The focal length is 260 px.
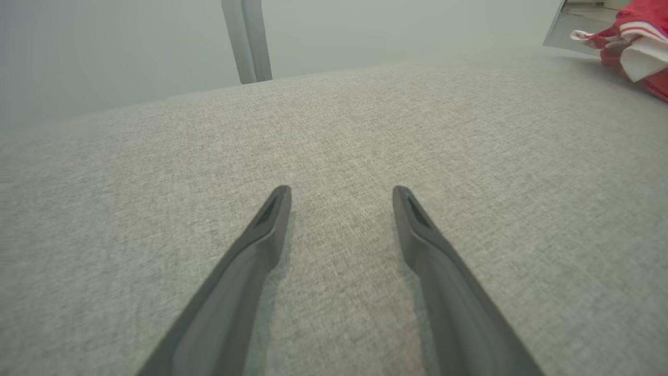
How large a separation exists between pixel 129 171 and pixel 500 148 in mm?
205

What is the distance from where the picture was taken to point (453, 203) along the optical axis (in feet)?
0.372

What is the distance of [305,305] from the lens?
0.262 feet

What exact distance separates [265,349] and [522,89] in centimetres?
28.3

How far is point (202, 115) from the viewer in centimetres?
17.5

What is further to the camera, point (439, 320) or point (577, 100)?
point (577, 100)

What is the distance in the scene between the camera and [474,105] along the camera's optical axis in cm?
19.8

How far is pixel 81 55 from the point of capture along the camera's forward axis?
39.0 centimetres

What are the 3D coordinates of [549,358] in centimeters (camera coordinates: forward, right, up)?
(6.8, 6.1, -5.0)

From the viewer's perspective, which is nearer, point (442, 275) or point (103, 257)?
point (442, 275)

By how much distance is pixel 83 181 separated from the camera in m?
0.120

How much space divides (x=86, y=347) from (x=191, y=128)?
4.94 inches

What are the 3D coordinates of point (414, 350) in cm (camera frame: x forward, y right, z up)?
(7.0, 2.2, -4.7)

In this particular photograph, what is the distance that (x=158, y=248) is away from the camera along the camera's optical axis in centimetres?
9.4

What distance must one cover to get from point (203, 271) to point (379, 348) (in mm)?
62

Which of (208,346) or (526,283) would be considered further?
(526,283)

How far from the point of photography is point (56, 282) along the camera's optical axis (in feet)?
0.269

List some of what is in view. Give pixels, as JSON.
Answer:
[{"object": "grey post", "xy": [248, 42]}]
